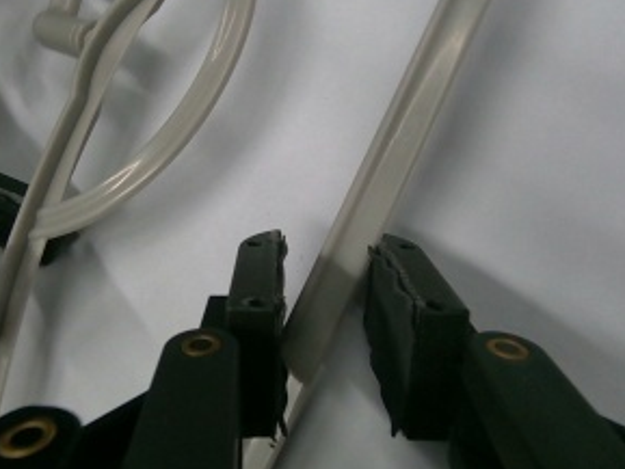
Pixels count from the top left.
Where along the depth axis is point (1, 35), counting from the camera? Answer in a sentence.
The camera depth at point (1, 35) is 7.9 inches.
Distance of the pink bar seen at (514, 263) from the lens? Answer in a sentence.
No pink bar in view, so I can't say.
